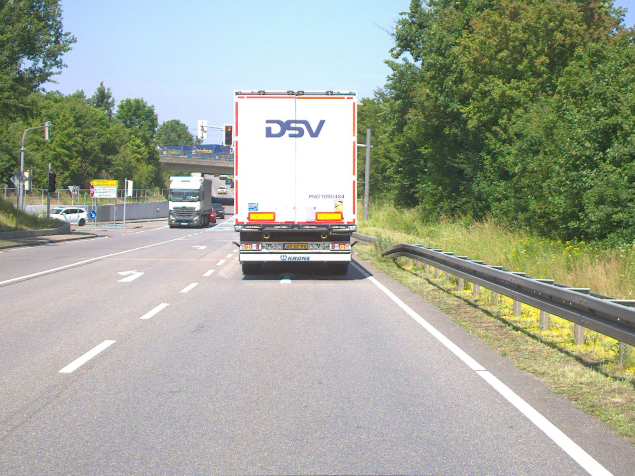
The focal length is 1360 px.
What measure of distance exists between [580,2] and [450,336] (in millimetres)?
31861

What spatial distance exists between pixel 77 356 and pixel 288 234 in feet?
58.8

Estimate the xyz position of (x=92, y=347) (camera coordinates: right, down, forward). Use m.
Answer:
(-2.40, 1.16, 14.55)

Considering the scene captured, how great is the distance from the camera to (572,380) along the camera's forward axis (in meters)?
11.9

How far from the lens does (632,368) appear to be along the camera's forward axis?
12.3 metres

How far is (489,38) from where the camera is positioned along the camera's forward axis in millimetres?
45577

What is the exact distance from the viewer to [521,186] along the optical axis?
4106 cm

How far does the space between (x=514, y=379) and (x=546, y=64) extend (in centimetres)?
3408

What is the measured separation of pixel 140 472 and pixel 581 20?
129ft

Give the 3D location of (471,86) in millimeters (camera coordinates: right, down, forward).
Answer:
(5271, -5157, 46605)

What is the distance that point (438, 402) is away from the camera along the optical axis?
10644mm

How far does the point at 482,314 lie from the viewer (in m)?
19.3

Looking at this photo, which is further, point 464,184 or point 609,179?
point 464,184

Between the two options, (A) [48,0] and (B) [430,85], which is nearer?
(B) [430,85]

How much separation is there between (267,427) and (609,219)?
20222 millimetres

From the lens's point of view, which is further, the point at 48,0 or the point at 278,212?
the point at 48,0

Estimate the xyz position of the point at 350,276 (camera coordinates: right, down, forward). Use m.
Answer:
(0.72, 0.85, 30.19)

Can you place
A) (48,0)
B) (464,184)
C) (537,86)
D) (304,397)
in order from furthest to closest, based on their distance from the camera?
(48,0)
(464,184)
(537,86)
(304,397)

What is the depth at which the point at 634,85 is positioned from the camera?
3083 cm

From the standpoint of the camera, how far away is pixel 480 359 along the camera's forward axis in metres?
13.8

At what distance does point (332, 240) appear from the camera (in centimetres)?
2995

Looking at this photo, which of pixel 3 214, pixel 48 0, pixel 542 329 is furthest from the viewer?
pixel 48 0

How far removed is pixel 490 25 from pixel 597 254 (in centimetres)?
2016
